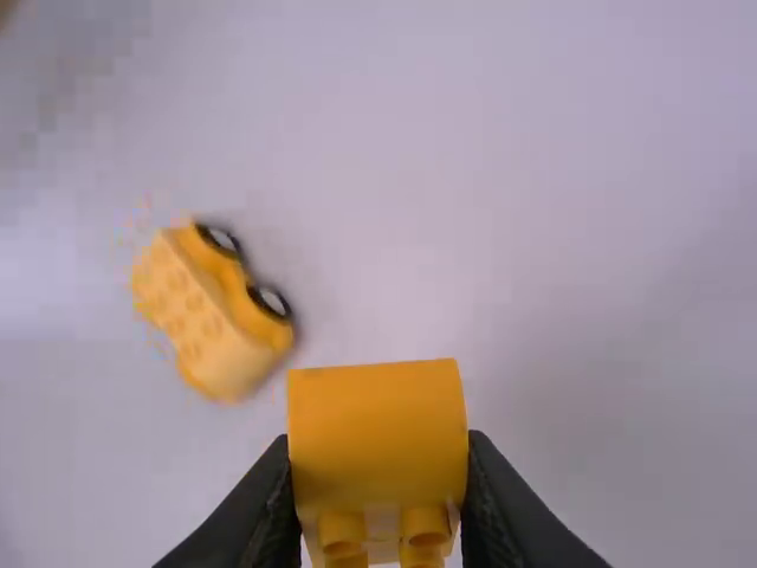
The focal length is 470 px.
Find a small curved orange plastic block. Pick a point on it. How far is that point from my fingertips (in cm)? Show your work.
Where the fingertips would meet: pixel (383, 459), depth ≈ 9.5 cm
Small curved orange plastic block: pixel (187, 286), depth ≈ 22.9 cm
Ahead = object depth - fingertip depth = 22.9 - 9.5 = 13.4 cm
Right of the fingertips ≈ -9.6 cm
Down from the fingertips ≈ -3.6 cm
Total distance = sqrt(ahead^2 + right^2 + down^2) = sqrt(13.4^2 + (-9.6)^2 + (-3.6)^2) = 16.9 cm
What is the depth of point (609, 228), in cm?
19.8
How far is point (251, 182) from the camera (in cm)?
27.1
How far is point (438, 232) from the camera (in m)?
0.226
